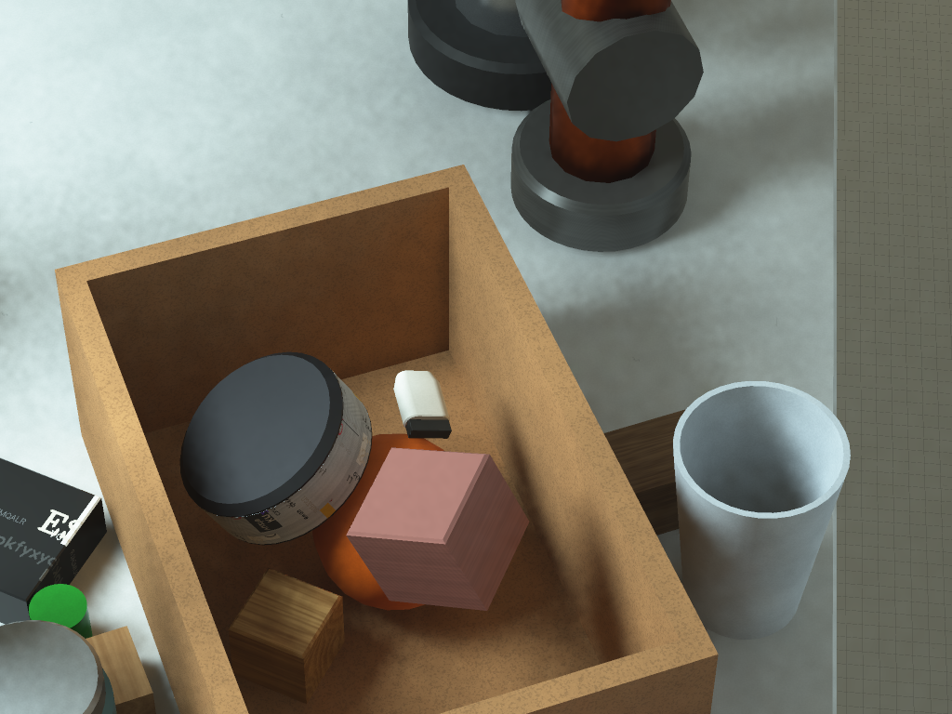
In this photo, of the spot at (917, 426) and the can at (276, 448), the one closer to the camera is the can at (276, 448).
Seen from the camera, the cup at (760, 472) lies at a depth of 4.1 feet.
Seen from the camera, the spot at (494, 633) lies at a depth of 4.1 feet.
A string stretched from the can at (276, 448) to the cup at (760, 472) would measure 0.7 feet.
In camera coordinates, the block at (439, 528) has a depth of 3.7 feet.
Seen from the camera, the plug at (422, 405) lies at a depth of 4.0 feet.
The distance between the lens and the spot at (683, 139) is 4.6 feet.
